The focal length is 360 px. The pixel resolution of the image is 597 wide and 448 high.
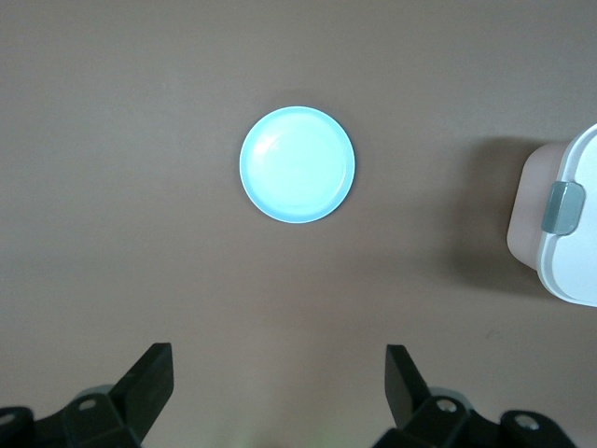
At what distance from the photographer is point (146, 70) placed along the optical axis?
1.911 feet

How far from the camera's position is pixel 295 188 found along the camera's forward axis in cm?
59.9

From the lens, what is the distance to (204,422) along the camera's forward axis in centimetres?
68.5

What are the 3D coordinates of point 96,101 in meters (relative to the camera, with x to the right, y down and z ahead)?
(-0.339, -0.210, 0.594)

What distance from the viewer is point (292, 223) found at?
24.16 inches

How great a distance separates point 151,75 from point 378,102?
1.214ft

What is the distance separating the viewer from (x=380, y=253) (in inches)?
24.38

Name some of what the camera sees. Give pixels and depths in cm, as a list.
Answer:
- blue plate [298,163]: 59.3 cm

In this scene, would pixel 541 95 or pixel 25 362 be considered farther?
pixel 25 362

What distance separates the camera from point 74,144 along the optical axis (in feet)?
1.990

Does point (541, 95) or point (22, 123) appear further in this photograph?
point (22, 123)

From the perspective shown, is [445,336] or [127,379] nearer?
[127,379]

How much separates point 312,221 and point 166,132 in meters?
0.284

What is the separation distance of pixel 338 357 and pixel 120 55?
0.632 metres

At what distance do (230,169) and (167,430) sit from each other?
0.516 meters

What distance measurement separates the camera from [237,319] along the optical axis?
2.127ft

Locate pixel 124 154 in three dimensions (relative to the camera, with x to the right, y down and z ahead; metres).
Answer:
(-0.298, -0.124, 0.606)

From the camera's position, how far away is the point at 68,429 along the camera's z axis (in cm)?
9.5
